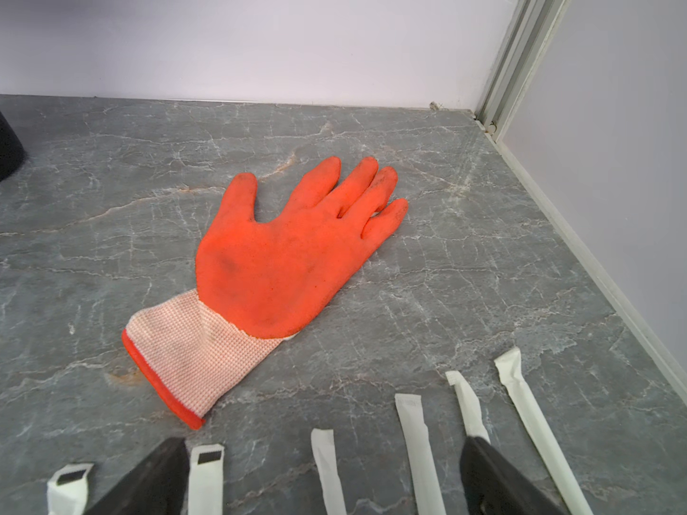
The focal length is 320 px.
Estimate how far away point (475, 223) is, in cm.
25.7
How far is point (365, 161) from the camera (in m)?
0.26
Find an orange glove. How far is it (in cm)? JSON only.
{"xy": [273, 269], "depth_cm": 20.0}
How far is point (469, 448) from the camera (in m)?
0.09
